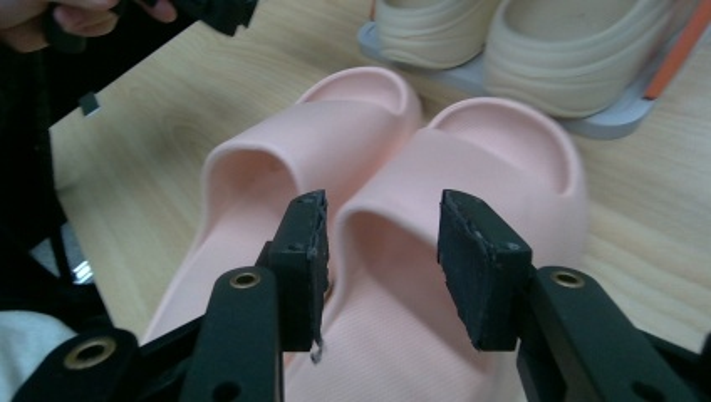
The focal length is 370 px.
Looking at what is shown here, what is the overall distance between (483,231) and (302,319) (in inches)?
1.70

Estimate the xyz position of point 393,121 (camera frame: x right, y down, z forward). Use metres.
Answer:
(0.024, -0.050, 0.229)

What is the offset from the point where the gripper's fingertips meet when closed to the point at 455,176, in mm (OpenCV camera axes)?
(37, -17, 52)

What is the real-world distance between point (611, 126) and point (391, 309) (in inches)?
6.71

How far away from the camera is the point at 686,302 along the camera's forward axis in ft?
0.553

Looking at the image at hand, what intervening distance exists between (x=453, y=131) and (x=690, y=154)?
13.2 centimetres

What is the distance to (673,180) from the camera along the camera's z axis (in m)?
0.201

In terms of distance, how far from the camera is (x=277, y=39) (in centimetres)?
40.0

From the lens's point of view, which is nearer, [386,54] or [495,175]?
[495,175]

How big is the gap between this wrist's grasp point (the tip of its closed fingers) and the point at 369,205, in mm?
42

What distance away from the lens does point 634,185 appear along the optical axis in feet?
0.673

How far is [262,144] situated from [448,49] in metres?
0.159

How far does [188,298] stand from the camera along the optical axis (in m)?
0.226

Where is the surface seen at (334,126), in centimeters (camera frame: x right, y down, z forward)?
(-1.1, -4.2, 20.7)

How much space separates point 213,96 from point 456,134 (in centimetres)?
26.3

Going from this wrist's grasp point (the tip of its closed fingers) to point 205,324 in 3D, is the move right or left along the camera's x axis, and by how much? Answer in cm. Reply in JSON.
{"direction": "left", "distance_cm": 3.3}

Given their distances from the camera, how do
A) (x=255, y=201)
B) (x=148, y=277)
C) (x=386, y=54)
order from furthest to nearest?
(x=386, y=54) → (x=148, y=277) → (x=255, y=201)

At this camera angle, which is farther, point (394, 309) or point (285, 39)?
point (285, 39)

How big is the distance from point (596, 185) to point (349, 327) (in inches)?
6.45

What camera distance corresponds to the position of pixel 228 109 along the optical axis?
0.353 m

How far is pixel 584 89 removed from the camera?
0.668 feet

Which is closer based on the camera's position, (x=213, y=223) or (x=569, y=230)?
(x=569, y=230)

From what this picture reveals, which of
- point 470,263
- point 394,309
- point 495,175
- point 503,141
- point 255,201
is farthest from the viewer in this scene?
point 255,201

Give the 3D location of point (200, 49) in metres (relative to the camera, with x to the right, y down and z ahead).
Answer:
(-0.187, -0.183, 0.439)

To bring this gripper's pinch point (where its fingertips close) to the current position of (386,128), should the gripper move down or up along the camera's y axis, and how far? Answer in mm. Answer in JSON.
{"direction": "up", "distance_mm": 51}

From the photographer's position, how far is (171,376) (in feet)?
0.201

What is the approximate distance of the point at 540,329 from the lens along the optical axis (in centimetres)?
6.8
